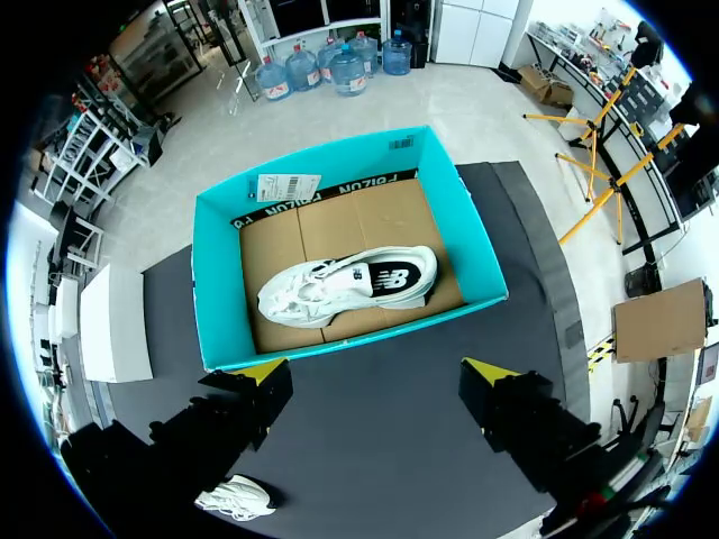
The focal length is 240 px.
### Need depth of the box @ (x=215, y=282) from the camera. No need to be exact. Say it as you would aloud.
Twelve inches

### Need depth of point (x=255, y=327) from the camera. No need to be exact. Say it as you would aloud.
Fifteen inches

### Need depth of point (x=383, y=416) from the camera. No need to be exact. Say it as you would aloud.
Fourteen inches

### Need depth of point (x=348, y=355) from the camera. No need to be exact. Say it as you would aloud.
Fifteen inches

### Need depth of point (x=294, y=81) from the camera. No need to be exact. Say it as you would aloud.
Fifty-eight inches

